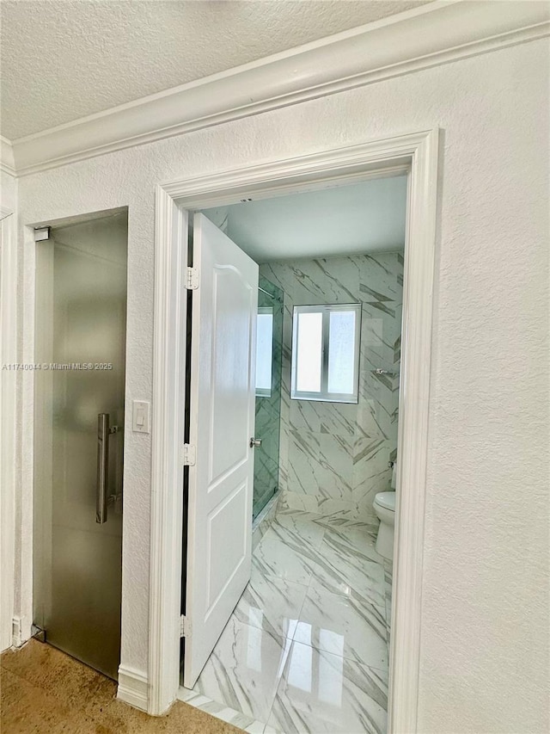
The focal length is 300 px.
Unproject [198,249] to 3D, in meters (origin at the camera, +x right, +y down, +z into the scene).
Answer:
(-0.33, -0.50, 1.29)

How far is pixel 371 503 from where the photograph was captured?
2.85 m

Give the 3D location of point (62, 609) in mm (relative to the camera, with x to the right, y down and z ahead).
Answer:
(-1055, 1202, 1505)

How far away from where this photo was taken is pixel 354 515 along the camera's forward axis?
2887mm

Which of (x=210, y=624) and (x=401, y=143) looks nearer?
(x=401, y=143)

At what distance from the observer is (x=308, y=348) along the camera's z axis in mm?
3094

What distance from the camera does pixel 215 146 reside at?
3.74 feet

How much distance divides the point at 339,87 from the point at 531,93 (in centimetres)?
53

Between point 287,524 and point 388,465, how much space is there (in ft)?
3.50

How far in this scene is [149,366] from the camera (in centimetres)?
125

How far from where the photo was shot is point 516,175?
2.73ft

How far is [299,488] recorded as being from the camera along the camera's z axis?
3.07m

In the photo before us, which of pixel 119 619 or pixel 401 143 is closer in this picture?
pixel 401 143

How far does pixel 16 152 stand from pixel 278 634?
276 cm

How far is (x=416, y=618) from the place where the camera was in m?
0.92

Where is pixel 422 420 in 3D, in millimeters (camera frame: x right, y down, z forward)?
(439, 159, 904)

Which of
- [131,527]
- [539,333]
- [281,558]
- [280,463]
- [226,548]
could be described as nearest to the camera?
[539,333]

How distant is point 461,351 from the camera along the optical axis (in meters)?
0.89

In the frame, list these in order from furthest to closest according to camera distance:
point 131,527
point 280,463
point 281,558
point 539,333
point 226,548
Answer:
point 280,463 → point 281,558 → point 226,548 → point 131,527 → point 539,333

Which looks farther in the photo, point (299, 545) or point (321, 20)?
point (299, 545)

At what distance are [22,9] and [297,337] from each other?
2.54 meters

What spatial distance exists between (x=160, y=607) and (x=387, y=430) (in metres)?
2.20

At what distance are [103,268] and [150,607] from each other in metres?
1.46
